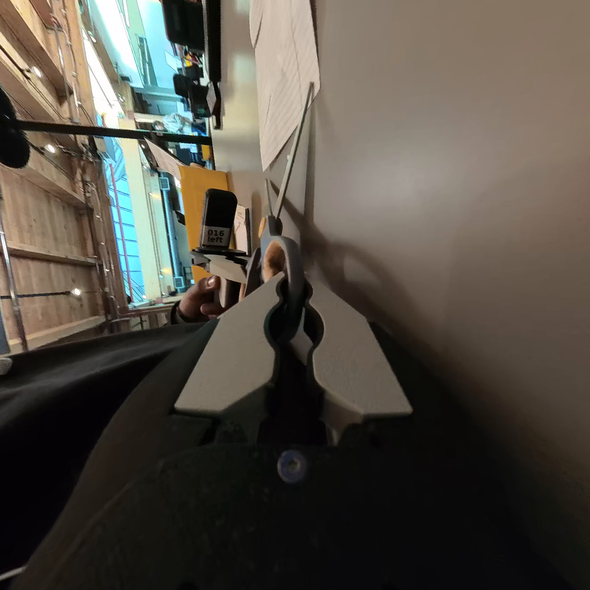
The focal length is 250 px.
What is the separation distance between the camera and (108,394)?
0.207 meters

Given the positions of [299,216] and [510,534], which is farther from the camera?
[299,216]

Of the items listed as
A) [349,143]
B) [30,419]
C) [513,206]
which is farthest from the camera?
[30,419]

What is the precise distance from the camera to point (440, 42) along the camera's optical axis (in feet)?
0.248

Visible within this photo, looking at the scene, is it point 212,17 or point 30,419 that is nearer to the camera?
point 30,419

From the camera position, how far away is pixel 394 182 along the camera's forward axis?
100 millimetres

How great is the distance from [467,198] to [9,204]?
5403mm

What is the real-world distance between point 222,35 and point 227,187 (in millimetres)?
250

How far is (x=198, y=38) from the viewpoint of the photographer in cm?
55.3

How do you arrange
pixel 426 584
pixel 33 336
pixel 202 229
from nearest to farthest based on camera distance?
pixel 426 584 < pixel 202 229 < pixel 33 336

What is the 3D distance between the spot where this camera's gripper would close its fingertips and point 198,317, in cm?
25.1

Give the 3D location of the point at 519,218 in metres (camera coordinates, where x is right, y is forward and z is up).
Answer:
(0.057, 0.063, 0.019)

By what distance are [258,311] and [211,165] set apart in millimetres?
4709

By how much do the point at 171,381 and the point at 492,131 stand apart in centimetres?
11.2

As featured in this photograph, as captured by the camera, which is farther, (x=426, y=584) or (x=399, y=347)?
(x=399, y=347)

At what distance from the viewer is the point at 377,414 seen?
0.063m

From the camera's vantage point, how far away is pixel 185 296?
13.63 inches

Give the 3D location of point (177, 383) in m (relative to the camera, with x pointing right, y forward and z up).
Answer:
(-0.033, 0.071, -0.025)

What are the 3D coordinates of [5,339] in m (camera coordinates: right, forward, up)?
(-2.062, 1.760, -0.318)

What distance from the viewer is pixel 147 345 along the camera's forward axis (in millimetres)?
262

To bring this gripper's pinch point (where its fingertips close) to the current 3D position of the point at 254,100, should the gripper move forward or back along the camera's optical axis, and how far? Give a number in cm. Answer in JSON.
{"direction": "forward", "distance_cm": 12.5}

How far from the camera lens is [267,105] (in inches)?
9.25

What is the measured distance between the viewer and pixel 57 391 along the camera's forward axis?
194mm

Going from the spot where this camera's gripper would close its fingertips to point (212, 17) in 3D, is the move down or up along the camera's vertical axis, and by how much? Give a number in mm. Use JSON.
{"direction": "up", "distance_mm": 441}

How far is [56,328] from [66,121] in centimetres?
411.3

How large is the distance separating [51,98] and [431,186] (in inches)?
285.91

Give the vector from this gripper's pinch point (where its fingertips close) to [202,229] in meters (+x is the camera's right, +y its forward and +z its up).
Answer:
(-0.139, 0.217, 0.083)
